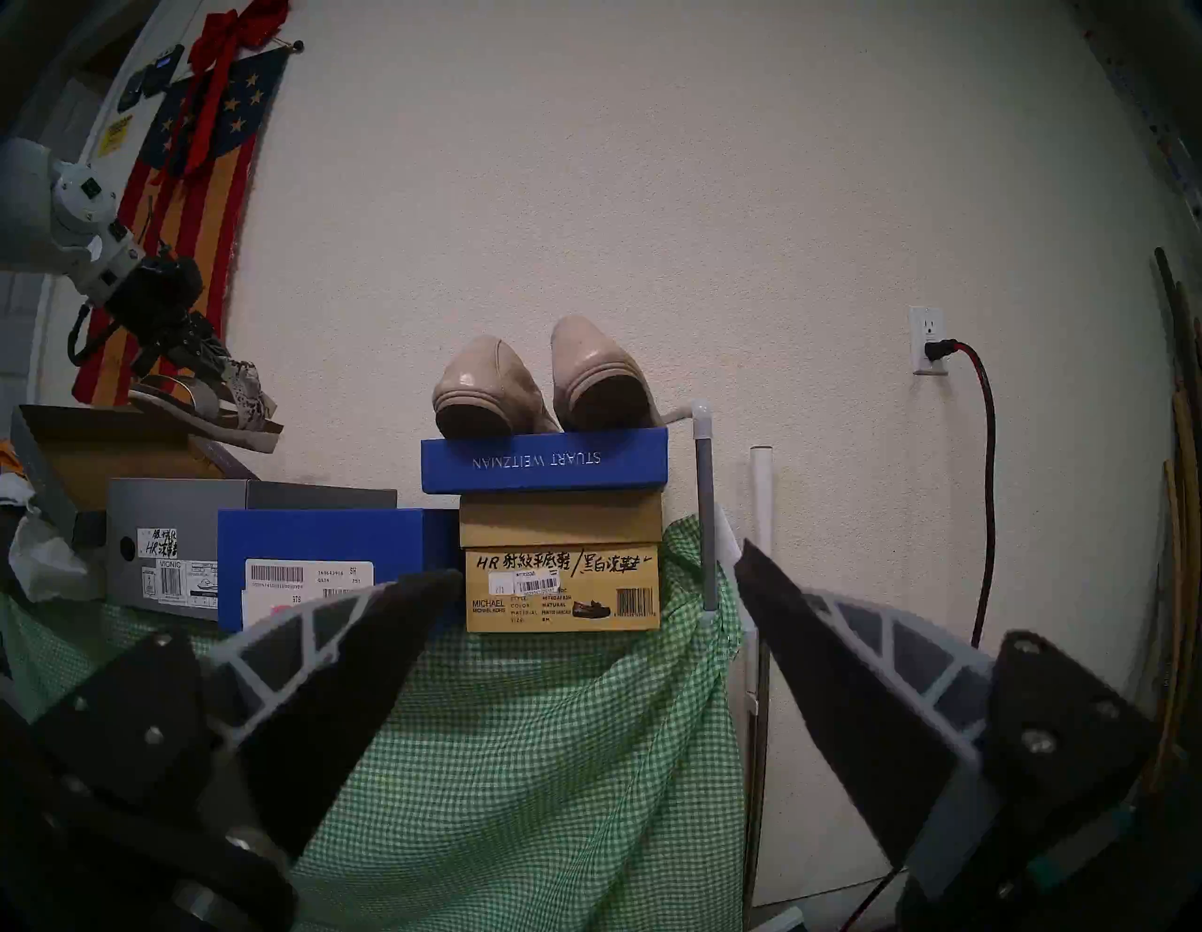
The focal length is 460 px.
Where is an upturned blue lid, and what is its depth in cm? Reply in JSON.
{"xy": [547, 459], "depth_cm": 29.6}
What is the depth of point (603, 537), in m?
0.323
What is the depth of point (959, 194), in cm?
68.5
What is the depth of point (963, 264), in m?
0.681
